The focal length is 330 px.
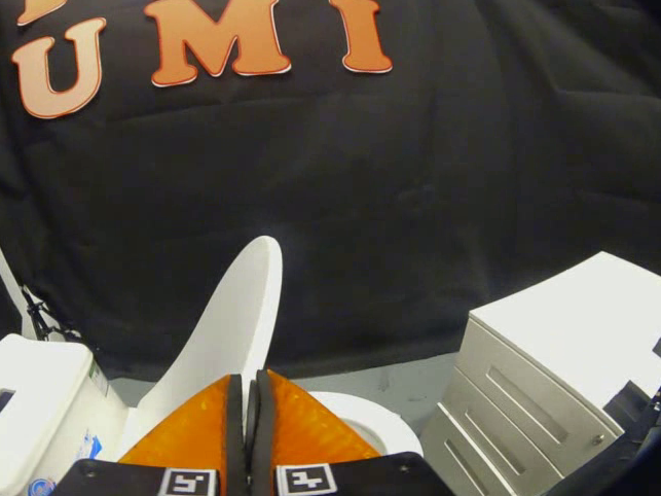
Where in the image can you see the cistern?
(6, 419)

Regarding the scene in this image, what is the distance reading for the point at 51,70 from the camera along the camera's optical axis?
1.833 feet

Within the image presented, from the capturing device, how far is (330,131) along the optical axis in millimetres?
898

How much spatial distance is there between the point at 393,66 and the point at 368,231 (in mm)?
610

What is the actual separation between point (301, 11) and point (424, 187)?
0.738m

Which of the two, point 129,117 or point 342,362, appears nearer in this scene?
point 129,117

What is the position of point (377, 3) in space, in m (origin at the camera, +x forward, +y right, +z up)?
(0.771, 0.227, 0.878)

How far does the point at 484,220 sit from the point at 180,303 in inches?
45.66

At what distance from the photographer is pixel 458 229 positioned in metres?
1.175

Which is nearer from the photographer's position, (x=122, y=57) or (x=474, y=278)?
(x=122, y=57)

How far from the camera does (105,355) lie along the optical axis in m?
1.012

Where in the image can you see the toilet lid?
[227,326]

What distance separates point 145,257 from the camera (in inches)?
35.12

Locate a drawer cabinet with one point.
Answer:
[546, 383]

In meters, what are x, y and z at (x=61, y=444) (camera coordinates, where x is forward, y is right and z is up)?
(0.216, -0.283, -0.276)

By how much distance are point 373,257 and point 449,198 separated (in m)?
0.365

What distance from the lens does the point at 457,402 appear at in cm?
61.1

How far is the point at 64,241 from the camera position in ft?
2.641

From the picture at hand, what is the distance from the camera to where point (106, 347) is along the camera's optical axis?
3.267 feet
